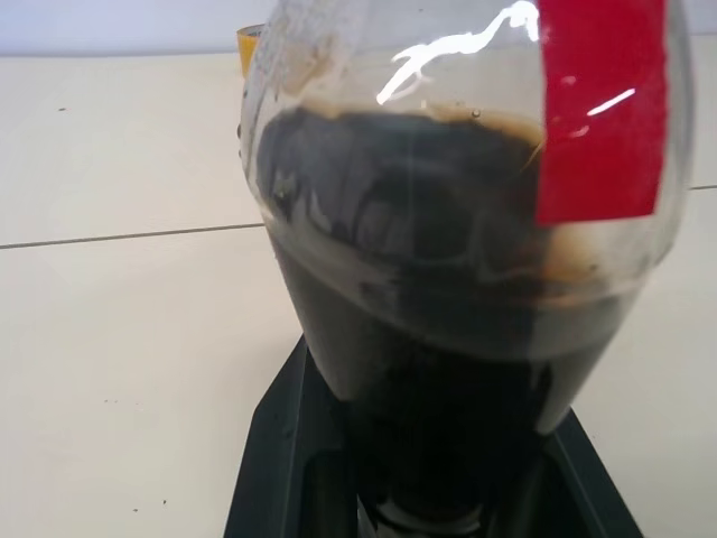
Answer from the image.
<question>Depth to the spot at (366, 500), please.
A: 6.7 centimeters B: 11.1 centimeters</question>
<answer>A</answer>
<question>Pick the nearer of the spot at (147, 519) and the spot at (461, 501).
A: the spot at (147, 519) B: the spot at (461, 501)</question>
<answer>B</answer>
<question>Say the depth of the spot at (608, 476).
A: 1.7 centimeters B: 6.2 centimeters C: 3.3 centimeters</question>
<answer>B</answer>
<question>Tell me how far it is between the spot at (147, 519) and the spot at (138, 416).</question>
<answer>2.9 centimeters</answer>
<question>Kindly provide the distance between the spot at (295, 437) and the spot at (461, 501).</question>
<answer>2.7 centimeters</answer>
